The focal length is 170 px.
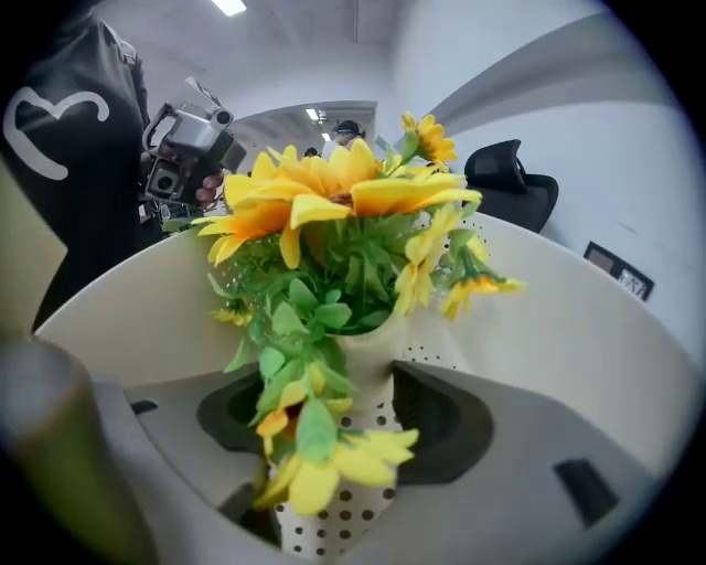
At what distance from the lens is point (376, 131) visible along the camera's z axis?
1.752 metres

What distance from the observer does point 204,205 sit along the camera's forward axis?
0.161 m

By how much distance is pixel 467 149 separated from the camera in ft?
2.182

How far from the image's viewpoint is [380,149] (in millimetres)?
1966
